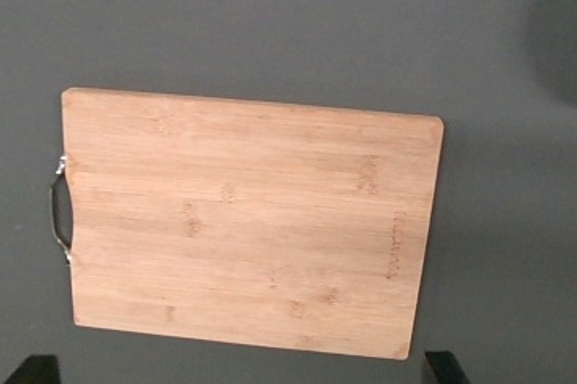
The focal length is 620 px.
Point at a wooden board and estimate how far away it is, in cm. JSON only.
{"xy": [236, 220], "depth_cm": 56.2}
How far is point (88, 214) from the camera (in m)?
0.574
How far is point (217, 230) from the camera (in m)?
0.567
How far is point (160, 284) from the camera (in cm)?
59.1
